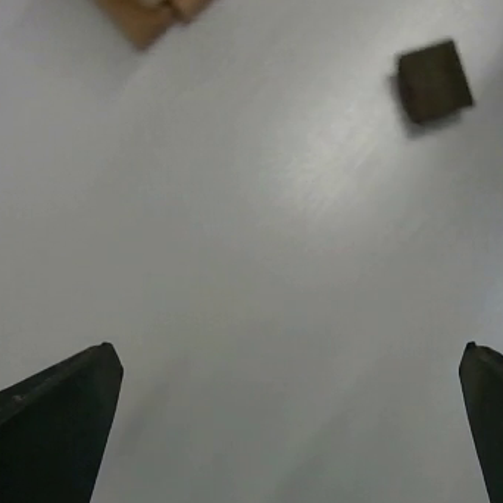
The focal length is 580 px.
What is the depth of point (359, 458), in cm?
30.5
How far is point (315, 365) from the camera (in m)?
0.302
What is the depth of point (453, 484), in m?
0.308
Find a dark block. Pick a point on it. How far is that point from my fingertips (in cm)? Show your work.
Where the fingertips would meet: pixel (286, 360), depth ≈ 14.9 cm
Dark block: pixel (433, 81), depth ≈ 28.0 cm
Forward = object depth - fingertip depth = 28.0 - 14.9 = 13.1 cm
Right of the fingertips ≈ 6.5 cm
Down from the fingertips ≈ -11.9 cm
Distance = sqrt(forward^2 + right^2 + down^2) = sqrt(13.1^2 + 6.5^2 + (-11.9)^2) = 18.9 cm
